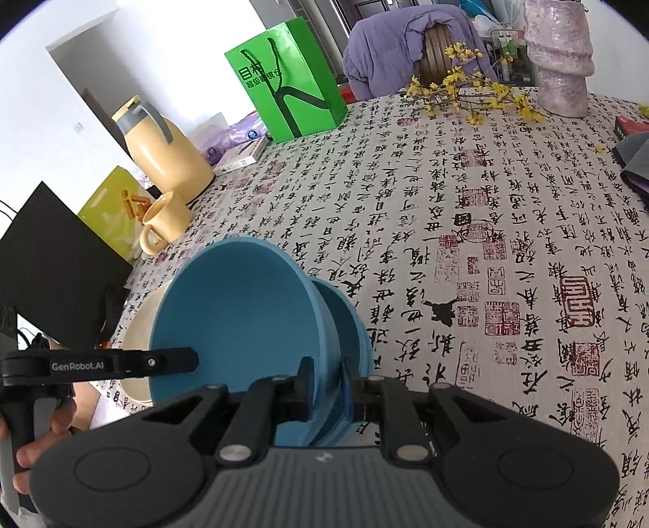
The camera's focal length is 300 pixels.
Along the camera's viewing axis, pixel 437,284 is 29.2 centimeters out.
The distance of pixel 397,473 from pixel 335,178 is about 48.0 centimeters.
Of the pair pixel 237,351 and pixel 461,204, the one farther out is pixel 461,204.
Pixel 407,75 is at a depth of 90.6 centimeters.
